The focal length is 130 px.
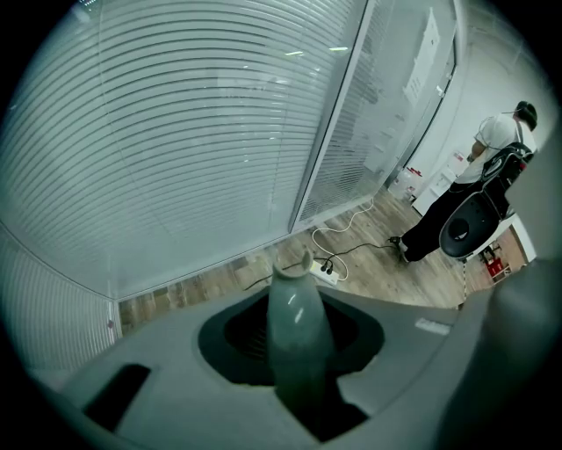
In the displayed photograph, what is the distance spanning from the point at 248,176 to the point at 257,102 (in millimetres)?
259

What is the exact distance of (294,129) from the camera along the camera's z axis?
433mm

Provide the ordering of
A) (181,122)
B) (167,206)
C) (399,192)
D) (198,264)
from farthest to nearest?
(399,192)
(198,264)
(167,206)
(181,122)

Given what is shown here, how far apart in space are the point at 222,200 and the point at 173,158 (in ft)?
0.80

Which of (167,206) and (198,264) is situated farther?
(198,264)

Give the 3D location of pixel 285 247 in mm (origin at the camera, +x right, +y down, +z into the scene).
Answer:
(18, 187, 974)

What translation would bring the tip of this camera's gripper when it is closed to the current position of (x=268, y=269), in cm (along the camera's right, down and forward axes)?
(-10.8, 25.9, 73.5)

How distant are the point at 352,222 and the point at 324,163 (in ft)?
2.79

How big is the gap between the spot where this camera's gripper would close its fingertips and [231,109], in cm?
43.0

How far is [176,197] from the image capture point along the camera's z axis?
380mm

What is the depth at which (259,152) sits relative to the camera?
0.44 meters

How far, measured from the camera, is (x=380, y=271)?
0.95 metres

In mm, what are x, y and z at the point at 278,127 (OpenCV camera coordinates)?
(-16, -326, 397)

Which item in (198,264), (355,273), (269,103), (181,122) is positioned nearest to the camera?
(181,122)

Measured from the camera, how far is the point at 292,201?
78.1 centimetres

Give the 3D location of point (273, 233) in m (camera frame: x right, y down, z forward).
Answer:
(-0.071, 0.079, 0.942)

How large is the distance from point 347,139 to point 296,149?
0.32 metres

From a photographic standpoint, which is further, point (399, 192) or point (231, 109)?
point (399, 192)

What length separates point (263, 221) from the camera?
772 mm

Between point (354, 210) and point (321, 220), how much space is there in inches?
20.79

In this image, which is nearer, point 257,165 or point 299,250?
point 257,165

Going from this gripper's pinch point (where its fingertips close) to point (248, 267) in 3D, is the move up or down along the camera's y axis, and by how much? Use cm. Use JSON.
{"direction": "down", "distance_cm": 24.4}

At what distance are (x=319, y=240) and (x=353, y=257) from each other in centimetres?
32.4

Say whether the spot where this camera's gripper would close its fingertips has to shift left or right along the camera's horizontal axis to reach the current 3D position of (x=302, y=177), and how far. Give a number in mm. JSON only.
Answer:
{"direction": "right", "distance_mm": 90}

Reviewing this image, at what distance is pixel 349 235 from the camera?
1159 millimetres

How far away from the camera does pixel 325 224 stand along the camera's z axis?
46.98 inches

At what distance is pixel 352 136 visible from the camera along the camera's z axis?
591 mm
